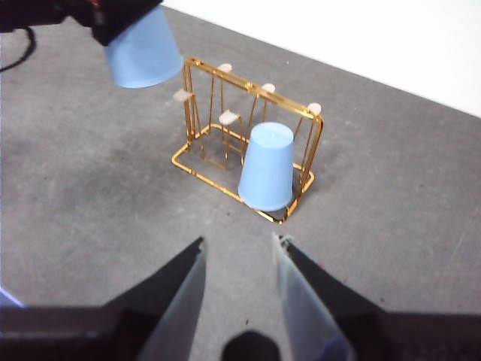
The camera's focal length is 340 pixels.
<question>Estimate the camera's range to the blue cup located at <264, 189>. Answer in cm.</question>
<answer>Roughly 46.4 cm.</answer>
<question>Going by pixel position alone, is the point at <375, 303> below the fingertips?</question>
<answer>Yes.</answer>
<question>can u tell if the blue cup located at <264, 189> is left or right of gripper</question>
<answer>Right.</answer>
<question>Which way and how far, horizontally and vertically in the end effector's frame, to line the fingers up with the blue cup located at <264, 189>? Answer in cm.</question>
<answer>2.6 cm to the right / 10.9 cm down.</answer>
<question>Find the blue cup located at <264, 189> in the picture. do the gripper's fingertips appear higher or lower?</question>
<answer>Lower.</answer>
